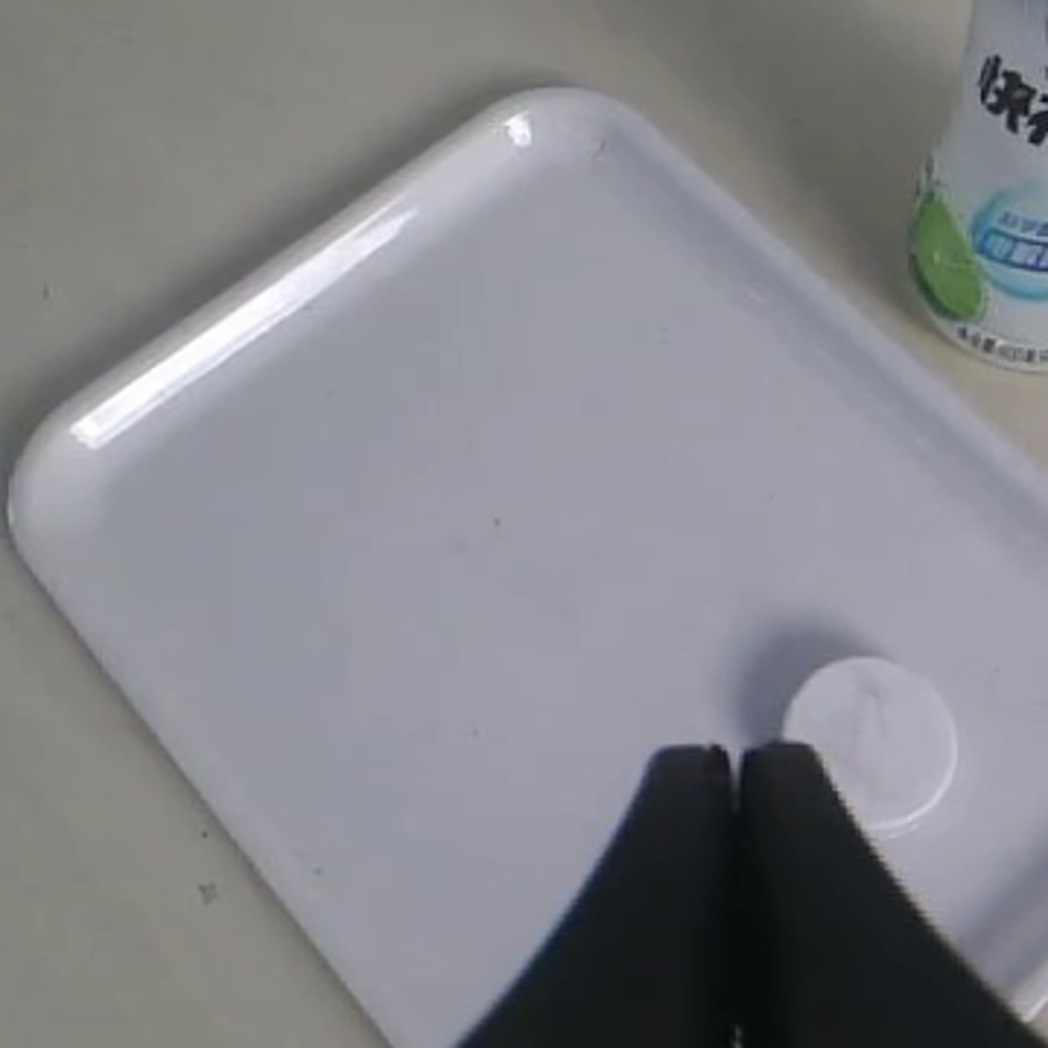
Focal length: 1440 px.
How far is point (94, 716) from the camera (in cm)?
34.2
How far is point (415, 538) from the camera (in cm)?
35.9
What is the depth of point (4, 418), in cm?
37.6
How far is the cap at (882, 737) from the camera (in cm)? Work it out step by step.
Actual span ~ 4.0 cm
Opposite edges: (817, 668), (941, 800)
Span in pixels = sqrt((941 - 817)**2 + (800 - 668)**2) = 181 px
Distance = focal length * actual span / span in pixels = 1440 * 4.0 / 181 = 31.8 cm
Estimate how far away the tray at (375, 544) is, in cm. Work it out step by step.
Actual span ~ 20.0 cm
Opposite edges: (286, 910), (958, 400)
Span in pixels = sqrt((958 - 286)**2 + (910 - 400)**2) = 844 px
Distance = focal length * actual span / span in pixels = 1440 * 20.0 / 844 = 34.1 cm
